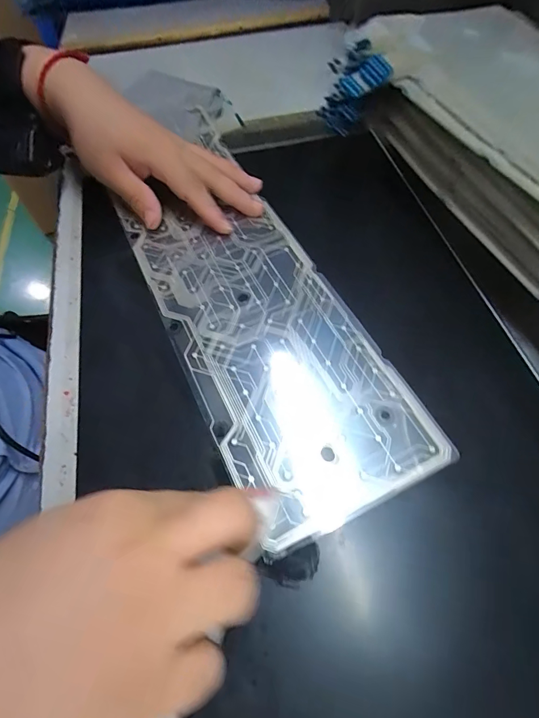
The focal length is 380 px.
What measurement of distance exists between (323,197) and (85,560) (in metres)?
0.36

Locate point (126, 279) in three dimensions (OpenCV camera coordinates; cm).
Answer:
(-10.9, -6.1, 28.9)

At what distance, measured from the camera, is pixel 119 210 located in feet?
1.07

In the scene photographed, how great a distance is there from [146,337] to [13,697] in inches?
7.29

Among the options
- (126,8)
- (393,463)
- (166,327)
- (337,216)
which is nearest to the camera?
(393,463)

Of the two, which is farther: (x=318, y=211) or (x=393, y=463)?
(x=318, y=211)

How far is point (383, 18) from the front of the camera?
0.997 feet

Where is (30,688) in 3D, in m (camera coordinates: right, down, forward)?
(-0.073, 0.101, 0.116)

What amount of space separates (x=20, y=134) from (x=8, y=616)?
352 mm

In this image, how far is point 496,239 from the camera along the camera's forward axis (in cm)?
24.2

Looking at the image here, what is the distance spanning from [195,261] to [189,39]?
40.7cm

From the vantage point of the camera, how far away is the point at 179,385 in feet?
0.78

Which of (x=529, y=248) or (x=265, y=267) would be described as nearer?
(x=529, y=248)

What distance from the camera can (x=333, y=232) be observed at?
1.282ft

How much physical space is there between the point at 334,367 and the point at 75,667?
187 mm

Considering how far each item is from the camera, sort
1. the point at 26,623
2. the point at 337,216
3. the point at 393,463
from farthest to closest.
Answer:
the point at 337,216, the point at 393,463, the point at 26,623

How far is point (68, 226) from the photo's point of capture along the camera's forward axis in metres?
0.32

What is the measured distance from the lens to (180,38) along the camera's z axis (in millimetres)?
508

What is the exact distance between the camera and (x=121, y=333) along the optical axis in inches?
10.29

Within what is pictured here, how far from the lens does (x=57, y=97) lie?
0.933ft

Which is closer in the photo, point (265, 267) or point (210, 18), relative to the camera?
point (265, 267)

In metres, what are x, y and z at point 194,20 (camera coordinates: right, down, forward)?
(-0.104, -0.471, 0.523)

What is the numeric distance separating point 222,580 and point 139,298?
204mm
